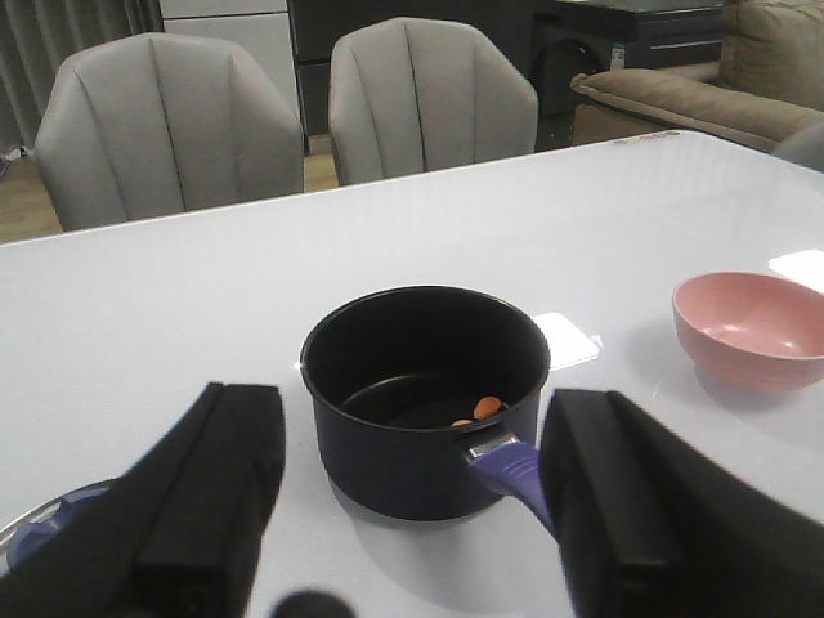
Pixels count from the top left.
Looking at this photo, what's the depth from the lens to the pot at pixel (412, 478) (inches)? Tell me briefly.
About 15.1 inches.
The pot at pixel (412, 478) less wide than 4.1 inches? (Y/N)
N
